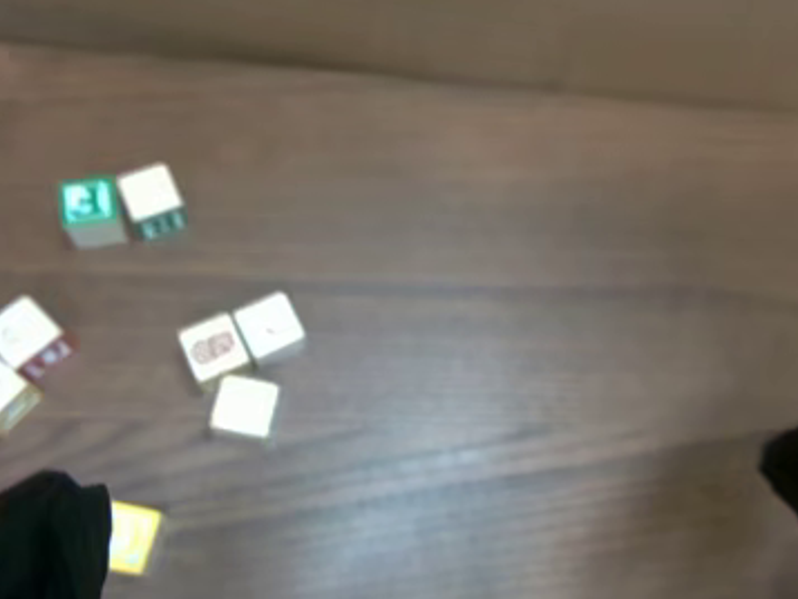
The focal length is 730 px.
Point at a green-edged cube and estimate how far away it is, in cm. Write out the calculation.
Location: (92, 222)
Edge pixels: (86, 180), (97, 246)
Size in pixels = √((97 - 86)² + (246 - 180)²) = 67 px
Physical size ≈ 4.0 cm
Depth = focal length × physical size / size in pixels = 730 × 4.0 / 67 = 43.6 cm
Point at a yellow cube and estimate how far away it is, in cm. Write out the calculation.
Location: (133, 519)
Edge pixels: (133, 573), (137, 507)
Size in pixels = √((137 - 133)² + (573 - 507)²) = 66 px
Physical size ≈ 3.1 cm
Depth = focal length × physical size / size in pixels = 730 × 3.1 / 66 = 34.3 cm
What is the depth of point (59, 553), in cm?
8.7
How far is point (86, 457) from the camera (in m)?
0.395
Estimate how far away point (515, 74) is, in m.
0.539
